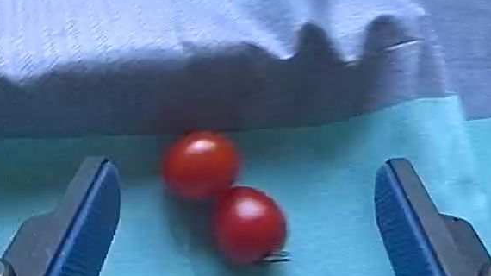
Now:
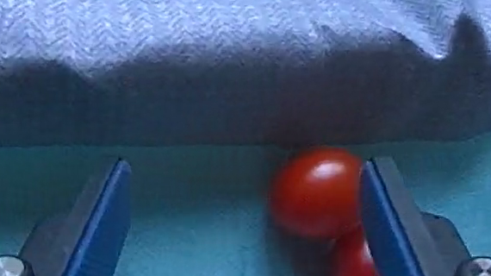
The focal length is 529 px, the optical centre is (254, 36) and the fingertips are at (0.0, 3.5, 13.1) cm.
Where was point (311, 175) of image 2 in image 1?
[188, 151]
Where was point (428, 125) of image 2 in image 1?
[296, 112]
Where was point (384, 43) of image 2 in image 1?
[237, 50]
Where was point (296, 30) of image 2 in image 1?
[165, 46]
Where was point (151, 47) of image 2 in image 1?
[61, 64]
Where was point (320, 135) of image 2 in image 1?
[201, 125]
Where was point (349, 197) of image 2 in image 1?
[221, 167]
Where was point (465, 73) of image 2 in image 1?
[317, 69]
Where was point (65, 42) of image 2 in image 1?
[5, 64]
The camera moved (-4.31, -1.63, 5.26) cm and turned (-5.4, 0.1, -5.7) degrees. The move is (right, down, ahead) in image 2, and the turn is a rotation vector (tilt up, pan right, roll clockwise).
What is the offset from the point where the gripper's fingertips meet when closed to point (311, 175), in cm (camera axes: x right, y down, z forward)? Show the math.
Match in image 1: (188, 151)
Lens distortion: small
Without the rotation = (188, 151) rotated by (5.4, -0.1, 5.7) degrees = (180, 93)
Shift in x = 180 - 311 = -131 px
Pixels from centre = 180 - 254 = -74 px
Depth = (focal length · move right - pixels from centre · move ahead) / shift = (529 · (-4.31) - (-74) · 5.26) / (-131) = (-2279.99 - (-389.24)) / (-131) = -1890.75 / (-131) = 14.4 cm
Right of the camera = (x - centre x) · depth / focal length = (311 - 254) · 14.4 / 529 = 1.6 cm
Down from the camera = (y - centre y) · depth / focal length = (175 - 36) · 14.4 / 529 = 3.8 cm
From the fingertips = (right, down, depth) - fingertips = (1.6, 3.8, 14.4) - (0.0, 3.5, 13.1) = (1.6, 0.3, 1.3) cm
Would closing now pinch that exact spot? maybe
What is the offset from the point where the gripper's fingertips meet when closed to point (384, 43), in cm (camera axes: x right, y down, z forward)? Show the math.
Match in image 1: (237, 50)
Lens distortion: small
Without the rotation = (237, 50) rotated by (5.4, -0.1, 5.7) degrees = (237, -2)
Shift in x = 237 - 384 = -147 px
Pixels from centre = 237 - 254 = -17 px
Depth = (focal length · move right - pixels from centre · move ahead) / shift = (529 · (-4.31) - (-17) · 5.26) / (-147) = (-2279.99 - (-89.42)) / (-147) = -2190.57 / (-147) = 14.9 cm
Right of the camera = (x - centre x) · depth / focal length = (384 - 254) · 14.9 / 529 = 3.7 cm
Down from the camera = (y - centre y) · depth / focal length = (43 - 36) · 14.9 / 529 = 0.2 cm
From the fingertips = (right, down, depth) - fingertips = (3.7, 0.2, 14.9) - (0.0, 3.5, 13.1) = (3.7, -3.3, 1.8) cm
Would closing now pinch that exact spot? no
